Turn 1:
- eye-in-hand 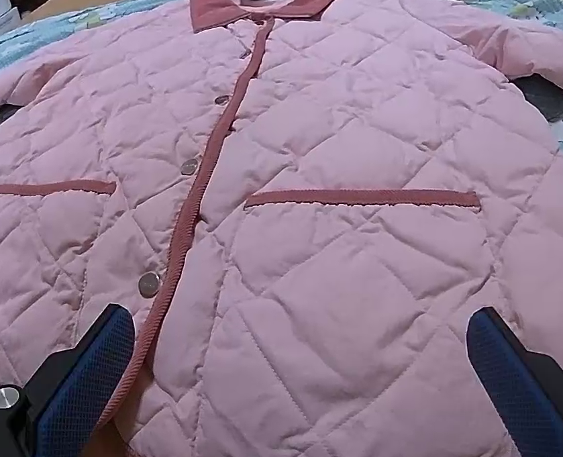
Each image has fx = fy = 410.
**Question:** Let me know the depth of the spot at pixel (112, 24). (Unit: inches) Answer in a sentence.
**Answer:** The spot at pixel (112, 24) sits about 21.8 inches away.

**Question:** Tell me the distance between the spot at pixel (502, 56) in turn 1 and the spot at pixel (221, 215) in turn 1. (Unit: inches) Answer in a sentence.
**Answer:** The distance is about 12.2 inches.

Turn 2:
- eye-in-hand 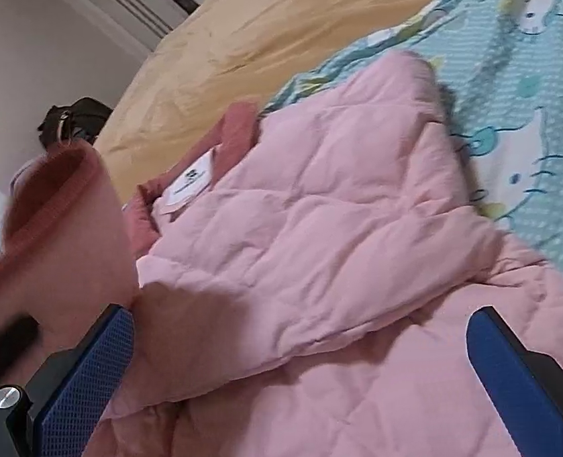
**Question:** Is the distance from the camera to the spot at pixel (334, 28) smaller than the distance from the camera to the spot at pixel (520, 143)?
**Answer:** No.

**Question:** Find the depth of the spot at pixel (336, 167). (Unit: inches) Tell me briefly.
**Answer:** Maybe 10.0 inches.

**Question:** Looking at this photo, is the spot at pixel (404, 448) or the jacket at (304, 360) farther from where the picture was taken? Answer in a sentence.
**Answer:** The jacket at (304, 360) is further.

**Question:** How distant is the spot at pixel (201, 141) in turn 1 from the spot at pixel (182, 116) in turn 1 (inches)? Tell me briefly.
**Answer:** About 2.0 inches.

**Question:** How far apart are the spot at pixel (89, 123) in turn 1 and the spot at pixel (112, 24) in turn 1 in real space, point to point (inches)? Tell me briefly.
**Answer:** Somewhere around 11.9 inches.

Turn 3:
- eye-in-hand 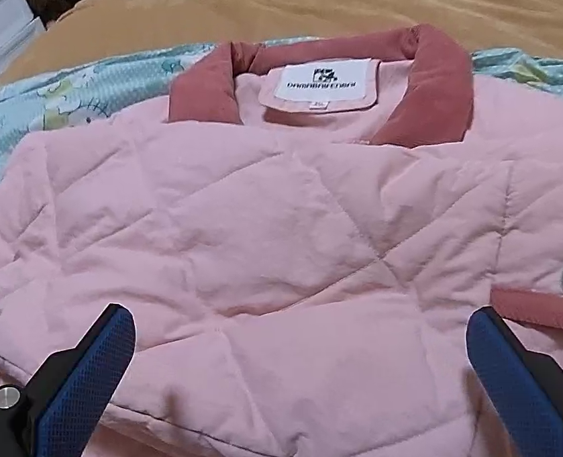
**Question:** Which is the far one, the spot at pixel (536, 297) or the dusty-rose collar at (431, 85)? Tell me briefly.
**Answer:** Probably the dusty-rose collar at (431, 85).

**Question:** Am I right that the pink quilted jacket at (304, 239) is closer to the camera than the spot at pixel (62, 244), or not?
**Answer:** Yes.

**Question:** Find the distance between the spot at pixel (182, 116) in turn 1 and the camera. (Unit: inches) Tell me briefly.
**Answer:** Estimated at 13.7 inches.

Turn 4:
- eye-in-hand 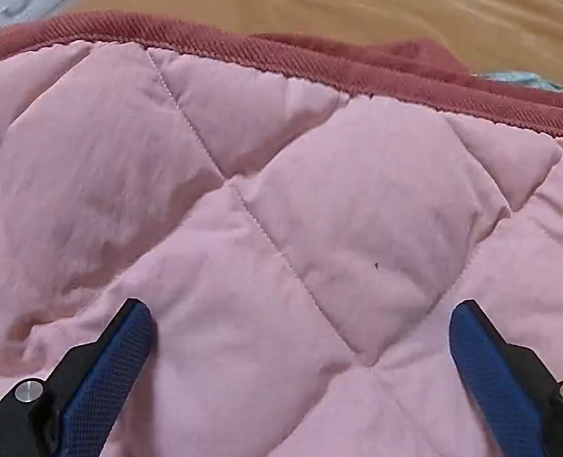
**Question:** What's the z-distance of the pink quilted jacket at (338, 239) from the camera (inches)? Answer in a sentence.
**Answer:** That's 5.2 inches.

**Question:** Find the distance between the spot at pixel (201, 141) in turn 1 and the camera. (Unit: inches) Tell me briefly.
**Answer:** 12.3 inches or so.

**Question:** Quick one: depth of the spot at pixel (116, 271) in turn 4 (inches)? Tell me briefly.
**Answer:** Estimated at 5.4 inches.

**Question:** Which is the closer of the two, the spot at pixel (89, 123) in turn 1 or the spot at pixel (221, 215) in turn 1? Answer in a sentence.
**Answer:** The closer one is the spot at pixel (221, 215) in turn 1.

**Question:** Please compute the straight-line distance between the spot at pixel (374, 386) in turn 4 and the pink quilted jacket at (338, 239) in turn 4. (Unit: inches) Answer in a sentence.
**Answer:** That's roughly 1.9 inches.

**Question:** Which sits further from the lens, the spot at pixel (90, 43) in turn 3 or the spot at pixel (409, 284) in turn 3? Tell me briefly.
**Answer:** The spot at pixel (90, 43) in turn 3.

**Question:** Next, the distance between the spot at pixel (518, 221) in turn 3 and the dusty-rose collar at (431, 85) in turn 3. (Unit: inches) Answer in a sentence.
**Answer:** It's about 5.6 inches.

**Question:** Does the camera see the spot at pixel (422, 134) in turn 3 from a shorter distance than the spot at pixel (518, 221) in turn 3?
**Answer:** No.

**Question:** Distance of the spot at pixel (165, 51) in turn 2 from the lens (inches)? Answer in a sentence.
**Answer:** I'd estimate 55.3 inches.

